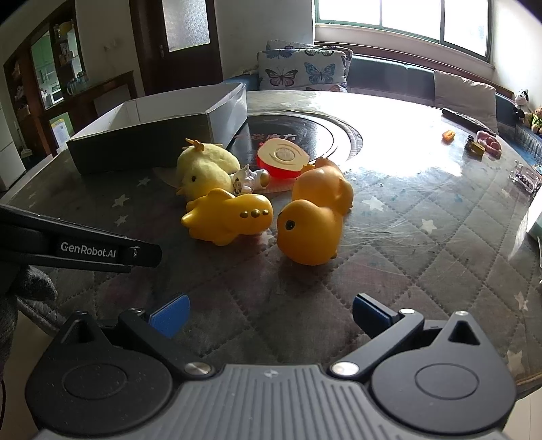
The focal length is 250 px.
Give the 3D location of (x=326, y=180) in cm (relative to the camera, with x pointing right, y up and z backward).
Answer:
(4.2, 4.1, -18.3)

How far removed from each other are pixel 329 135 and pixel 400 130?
0.474ft

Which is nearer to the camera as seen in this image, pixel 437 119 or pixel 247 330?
pixel 247 330

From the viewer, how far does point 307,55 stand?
1.322 m

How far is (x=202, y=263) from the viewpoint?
7.56 inches

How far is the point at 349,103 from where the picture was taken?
49.6 centimetres

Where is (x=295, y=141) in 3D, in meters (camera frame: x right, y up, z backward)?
(0.036, 0.137, -0.352)

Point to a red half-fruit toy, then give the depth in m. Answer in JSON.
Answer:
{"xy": [281, 159], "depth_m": 0.260}

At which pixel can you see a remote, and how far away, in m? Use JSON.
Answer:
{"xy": [467, 122], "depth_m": 0.434}

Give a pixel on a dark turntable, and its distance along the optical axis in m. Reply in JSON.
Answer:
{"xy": [305, 135], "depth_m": 0.366}

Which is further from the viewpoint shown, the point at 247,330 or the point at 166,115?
the point at 166,115

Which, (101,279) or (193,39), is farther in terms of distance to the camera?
(193,39)

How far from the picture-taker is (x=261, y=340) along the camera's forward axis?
14.6cm

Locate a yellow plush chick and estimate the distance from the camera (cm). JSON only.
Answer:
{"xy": [207, 169], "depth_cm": 20.9}

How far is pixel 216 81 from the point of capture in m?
1.907

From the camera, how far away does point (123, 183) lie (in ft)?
0.968

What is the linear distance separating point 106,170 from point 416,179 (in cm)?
43.9

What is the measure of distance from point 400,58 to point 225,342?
2.428 metres

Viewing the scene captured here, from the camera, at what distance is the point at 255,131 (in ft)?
1.272

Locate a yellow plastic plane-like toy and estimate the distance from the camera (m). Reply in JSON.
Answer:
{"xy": [227, 217], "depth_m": 0.185}

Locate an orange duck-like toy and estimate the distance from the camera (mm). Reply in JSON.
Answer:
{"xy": [315, 217], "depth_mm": 161}

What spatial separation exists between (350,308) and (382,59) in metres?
2.040

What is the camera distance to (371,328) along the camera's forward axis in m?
0.106
